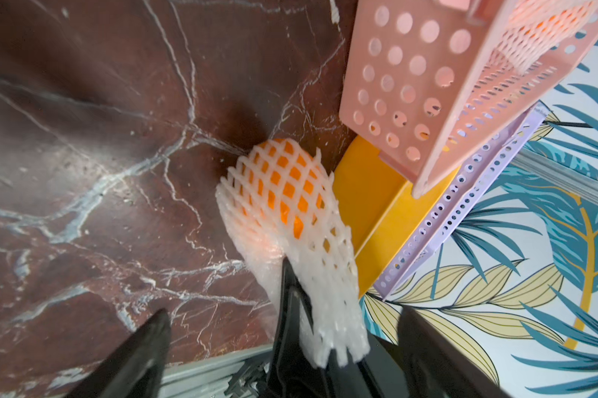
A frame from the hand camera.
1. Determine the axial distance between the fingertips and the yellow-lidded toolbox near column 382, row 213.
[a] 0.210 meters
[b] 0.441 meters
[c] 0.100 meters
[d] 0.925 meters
c
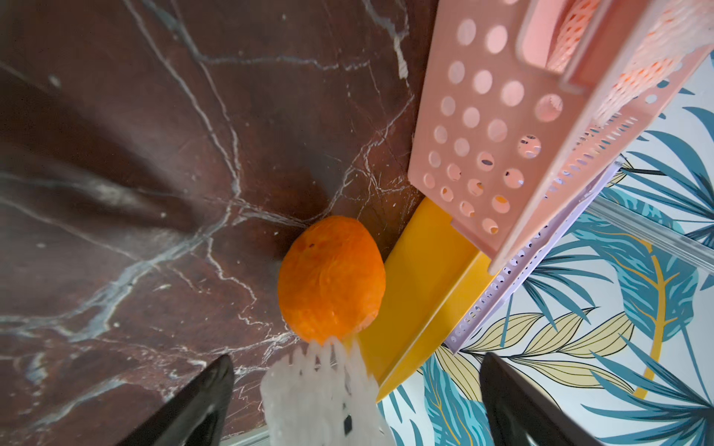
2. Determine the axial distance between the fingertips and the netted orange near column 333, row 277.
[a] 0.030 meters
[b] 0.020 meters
a
